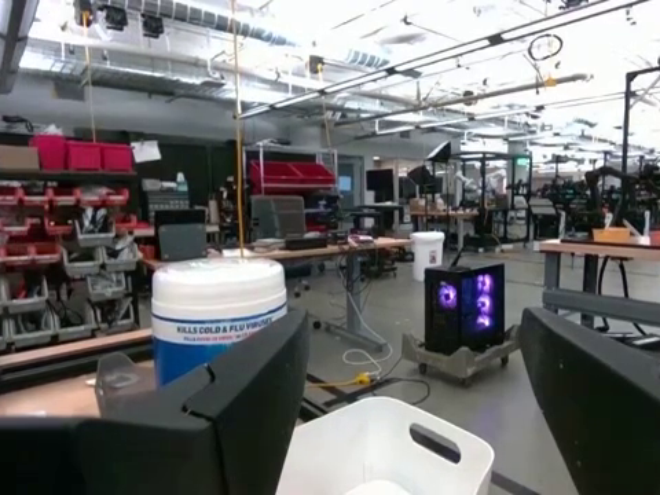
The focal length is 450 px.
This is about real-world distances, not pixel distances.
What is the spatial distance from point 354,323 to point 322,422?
2689 millimetres

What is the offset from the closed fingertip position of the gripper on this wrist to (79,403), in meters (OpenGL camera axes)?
(-0.364, -0.196, -0.533)

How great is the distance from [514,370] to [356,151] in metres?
3.47

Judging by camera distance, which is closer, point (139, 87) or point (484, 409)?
point (484, 409)

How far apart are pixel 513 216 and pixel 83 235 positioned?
4.06 meters

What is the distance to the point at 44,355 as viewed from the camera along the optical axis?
785 millimetres

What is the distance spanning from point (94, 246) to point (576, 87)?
4.96 m

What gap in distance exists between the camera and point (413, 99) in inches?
205.60

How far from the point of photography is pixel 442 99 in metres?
5.11

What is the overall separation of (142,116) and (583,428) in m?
5.38

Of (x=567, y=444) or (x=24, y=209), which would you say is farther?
(x=24, y=209)

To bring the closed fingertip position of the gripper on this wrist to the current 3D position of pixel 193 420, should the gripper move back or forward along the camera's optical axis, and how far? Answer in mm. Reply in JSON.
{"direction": "back", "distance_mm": 50}

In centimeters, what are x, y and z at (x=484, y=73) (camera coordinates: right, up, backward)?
(180.0, 202.0, -501.1)

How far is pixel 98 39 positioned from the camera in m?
4.03

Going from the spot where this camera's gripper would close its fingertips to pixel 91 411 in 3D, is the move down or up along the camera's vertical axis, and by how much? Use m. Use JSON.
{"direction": "down", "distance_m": 0.199}

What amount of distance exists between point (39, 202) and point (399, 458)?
233.0 centimetres

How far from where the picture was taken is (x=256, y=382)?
0.07 meters

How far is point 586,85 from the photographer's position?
4702mm

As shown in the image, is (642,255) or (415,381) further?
(415,381)

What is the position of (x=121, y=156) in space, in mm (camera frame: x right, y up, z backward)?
(-1131, 500, -2534)

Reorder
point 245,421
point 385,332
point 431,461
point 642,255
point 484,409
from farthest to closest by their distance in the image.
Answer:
point 385,332
point 484,409
point 642,255
point 431,461
point 245,421

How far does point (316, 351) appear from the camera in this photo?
283.1 centimetres

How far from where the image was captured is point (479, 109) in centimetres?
511.6

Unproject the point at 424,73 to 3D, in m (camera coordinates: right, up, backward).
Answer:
(1.095, 2.007, -5.052)

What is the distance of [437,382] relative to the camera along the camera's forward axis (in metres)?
2.29

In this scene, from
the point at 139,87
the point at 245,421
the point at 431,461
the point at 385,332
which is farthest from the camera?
the point at 139,87

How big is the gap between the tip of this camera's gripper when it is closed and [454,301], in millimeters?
2145
